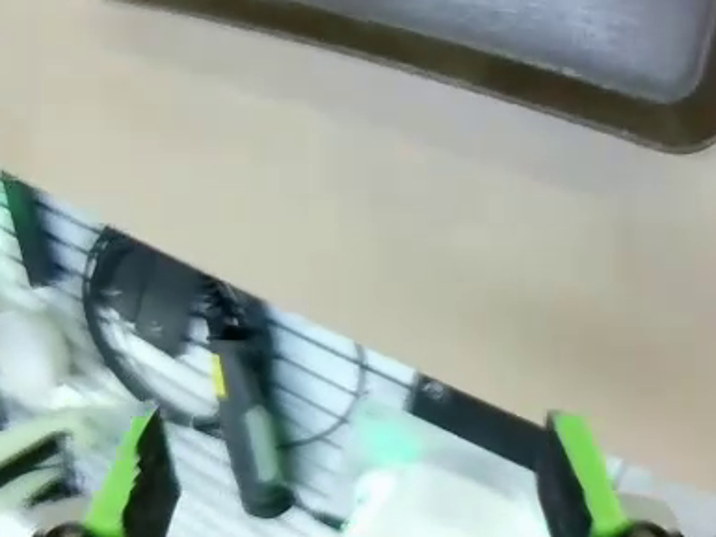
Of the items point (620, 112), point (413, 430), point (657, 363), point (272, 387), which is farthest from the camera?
point (272, 387)

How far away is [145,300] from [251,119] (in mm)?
318

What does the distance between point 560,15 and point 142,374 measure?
0.561 m

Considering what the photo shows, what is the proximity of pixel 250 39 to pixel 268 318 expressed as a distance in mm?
289

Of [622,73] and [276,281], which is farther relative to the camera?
[276,281]

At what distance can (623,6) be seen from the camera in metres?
0.281

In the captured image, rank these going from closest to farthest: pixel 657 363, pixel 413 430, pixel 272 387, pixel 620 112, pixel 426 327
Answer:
pixel 620 112 < pixel 657 363 < pixel 426 327 < pixel 413 430 < pixel 272 387

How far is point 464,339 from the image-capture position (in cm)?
36.5

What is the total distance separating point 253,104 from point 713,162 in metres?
0.252

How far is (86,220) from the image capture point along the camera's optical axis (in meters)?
0.667

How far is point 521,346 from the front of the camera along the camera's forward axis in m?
0.352

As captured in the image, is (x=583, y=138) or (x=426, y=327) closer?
(x=583, y=138)

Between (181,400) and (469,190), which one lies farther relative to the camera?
(181,400)

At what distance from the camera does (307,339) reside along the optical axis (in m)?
0.588

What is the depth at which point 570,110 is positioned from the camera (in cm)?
29.1

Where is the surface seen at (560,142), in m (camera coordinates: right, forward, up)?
(0.099, 0.315, 0.061)

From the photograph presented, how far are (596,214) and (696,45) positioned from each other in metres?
0.096

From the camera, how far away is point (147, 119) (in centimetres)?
41.8

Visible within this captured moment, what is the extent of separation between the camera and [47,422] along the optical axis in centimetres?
70.6

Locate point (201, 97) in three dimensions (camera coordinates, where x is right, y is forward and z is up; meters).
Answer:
(-0.096, 0.396, 0.104)

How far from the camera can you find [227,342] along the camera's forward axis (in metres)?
0.570

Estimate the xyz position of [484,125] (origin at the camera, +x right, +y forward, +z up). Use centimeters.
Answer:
(6.4, 32.9, 7.1)

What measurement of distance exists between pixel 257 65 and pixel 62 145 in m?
0.184
